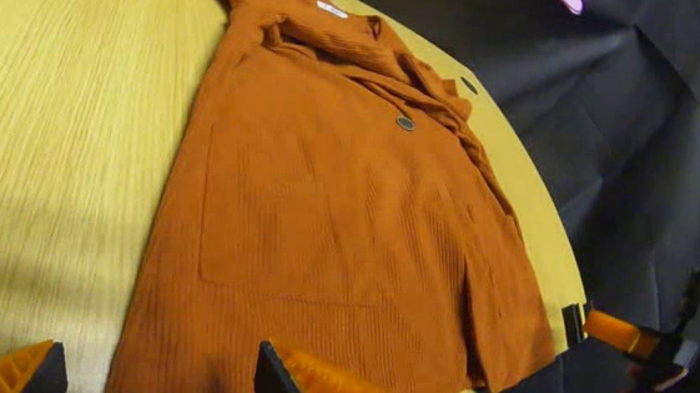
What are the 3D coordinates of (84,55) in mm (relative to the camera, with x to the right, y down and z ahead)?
(-172, -114, 212)

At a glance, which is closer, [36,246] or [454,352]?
[36,246]

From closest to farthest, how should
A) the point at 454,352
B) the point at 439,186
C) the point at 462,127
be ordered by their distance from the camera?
the point at 454,352
the point at 439,186
the point at 462,127

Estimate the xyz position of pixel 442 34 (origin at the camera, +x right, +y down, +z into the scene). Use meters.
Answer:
(0.255, -0.411, 0.871)

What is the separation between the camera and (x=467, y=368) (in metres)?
0.29

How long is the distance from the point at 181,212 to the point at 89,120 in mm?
85

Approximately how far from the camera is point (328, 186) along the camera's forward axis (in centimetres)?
29.3

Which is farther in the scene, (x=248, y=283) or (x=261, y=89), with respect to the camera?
(x=261, y=89)

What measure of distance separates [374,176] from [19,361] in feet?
0.97

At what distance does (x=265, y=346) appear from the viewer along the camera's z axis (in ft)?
0.46

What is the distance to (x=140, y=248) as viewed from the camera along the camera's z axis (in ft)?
0.56

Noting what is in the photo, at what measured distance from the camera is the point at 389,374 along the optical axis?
0.770 feet

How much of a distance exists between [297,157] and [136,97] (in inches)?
4.86

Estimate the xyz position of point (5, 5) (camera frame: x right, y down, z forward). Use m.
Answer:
(-0.242, -0.177, 0.188)

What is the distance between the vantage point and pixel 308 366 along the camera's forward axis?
130mm

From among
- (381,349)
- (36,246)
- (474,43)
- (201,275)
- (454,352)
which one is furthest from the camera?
(474,43)

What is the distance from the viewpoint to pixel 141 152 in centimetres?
20.2

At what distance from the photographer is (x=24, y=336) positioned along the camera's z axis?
0.11 metres

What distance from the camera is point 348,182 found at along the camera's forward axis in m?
0.31

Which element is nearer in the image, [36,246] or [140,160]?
[36,246]

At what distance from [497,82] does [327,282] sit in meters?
1.02

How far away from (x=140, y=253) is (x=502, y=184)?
22.00 inches

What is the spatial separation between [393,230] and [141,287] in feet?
0.67
